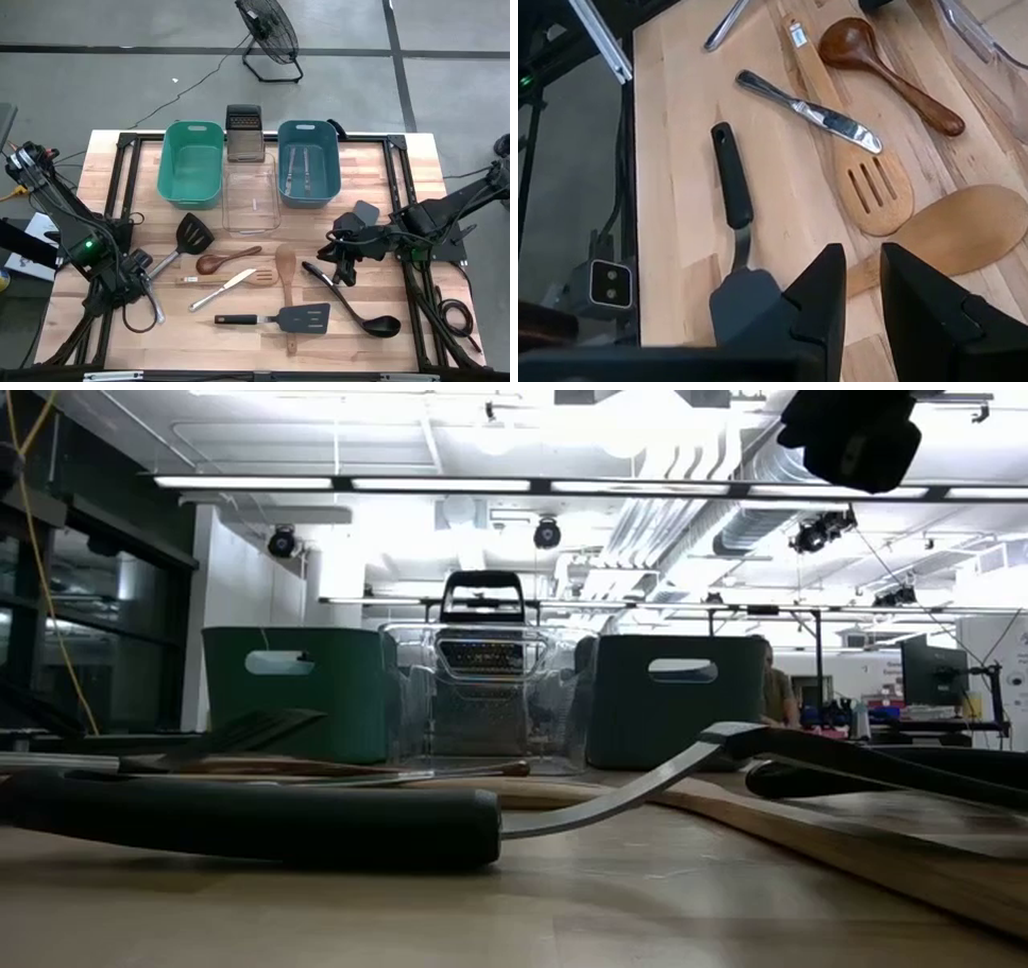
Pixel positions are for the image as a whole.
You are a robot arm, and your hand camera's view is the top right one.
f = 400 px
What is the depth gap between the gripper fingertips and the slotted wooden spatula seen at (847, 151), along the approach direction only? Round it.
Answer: 26 centimetres
